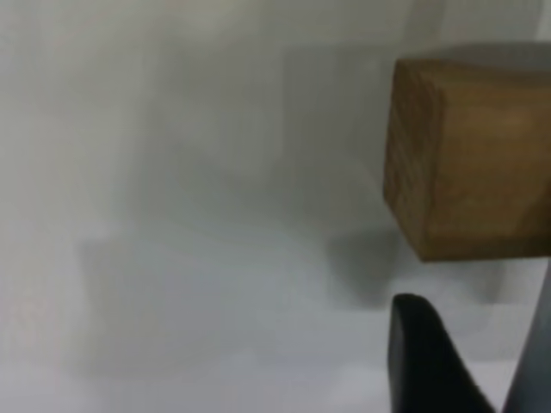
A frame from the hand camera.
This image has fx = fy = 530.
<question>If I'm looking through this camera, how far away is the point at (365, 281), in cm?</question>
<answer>Roughly 15 centimetres.</answer>
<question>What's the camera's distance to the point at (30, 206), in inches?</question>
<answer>Looks like 5 inches.</answer>
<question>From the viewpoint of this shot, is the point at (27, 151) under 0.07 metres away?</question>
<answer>No</answer>
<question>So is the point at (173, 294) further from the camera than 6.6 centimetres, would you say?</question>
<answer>Yes</answer>
